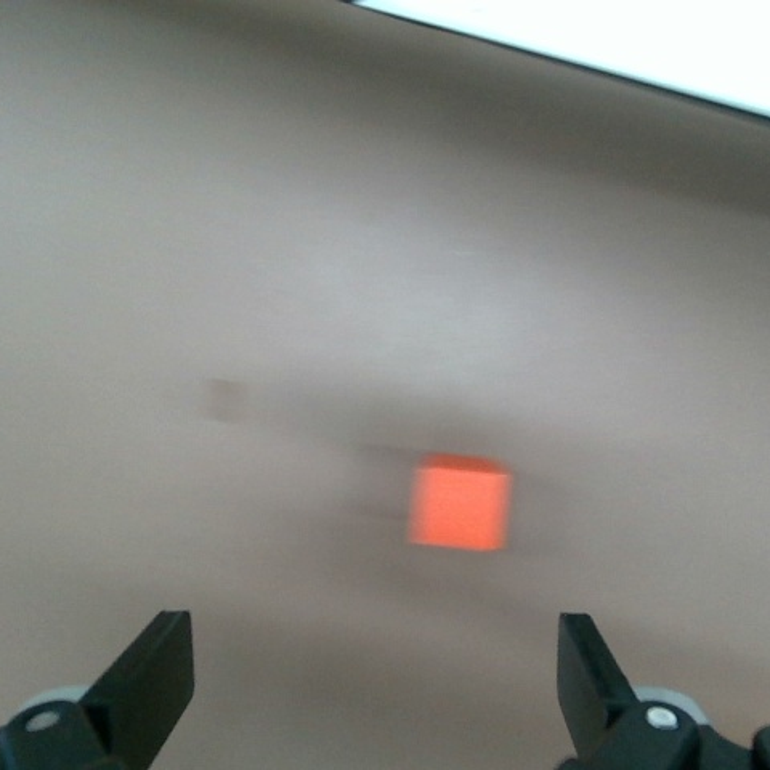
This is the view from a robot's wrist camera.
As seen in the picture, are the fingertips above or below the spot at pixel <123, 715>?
above
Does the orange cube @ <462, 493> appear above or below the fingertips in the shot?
above
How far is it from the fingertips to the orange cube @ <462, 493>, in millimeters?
226 millimeters
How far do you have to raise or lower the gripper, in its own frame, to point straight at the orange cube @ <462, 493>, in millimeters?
20 millimeters down
